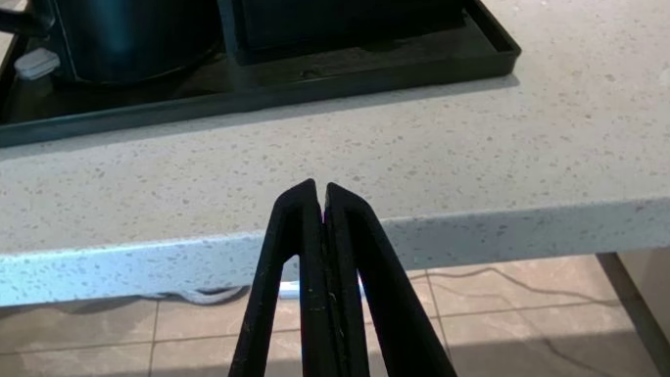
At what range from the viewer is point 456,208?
35.1cm

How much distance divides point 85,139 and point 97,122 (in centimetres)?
1.4

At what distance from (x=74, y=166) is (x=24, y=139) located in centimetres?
4.9

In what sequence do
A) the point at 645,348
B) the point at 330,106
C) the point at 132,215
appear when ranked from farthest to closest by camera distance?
the point at 645,348
the point at 330,106
the point at 132,215

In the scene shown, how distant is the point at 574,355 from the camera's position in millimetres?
1317

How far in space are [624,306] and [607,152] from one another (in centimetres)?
114.6

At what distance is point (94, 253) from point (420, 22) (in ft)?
0.998

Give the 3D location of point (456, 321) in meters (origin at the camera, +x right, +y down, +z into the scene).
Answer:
(0.259, 0.284, 1.384)

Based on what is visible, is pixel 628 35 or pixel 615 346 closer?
pixel 628 35

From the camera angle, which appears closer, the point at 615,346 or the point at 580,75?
the point at 580,75

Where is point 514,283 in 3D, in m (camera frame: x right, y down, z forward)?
(0.396, 0.212, 1.457)

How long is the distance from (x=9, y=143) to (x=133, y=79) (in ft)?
0.320

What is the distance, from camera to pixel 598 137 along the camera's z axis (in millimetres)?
396

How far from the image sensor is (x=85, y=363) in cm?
133.5

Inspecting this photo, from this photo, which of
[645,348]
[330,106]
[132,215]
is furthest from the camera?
[645,348]

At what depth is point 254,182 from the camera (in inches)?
14.73

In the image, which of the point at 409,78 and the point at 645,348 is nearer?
the point at 409,78

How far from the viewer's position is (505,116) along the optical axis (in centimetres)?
41.6

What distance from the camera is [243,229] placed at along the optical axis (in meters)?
0.343

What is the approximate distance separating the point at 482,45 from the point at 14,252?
342 mm

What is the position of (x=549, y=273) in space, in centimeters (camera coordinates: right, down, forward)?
(47.3, 19.1, 146.8)

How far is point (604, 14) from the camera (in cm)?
51.0

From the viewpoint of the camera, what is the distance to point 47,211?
363 millimetres
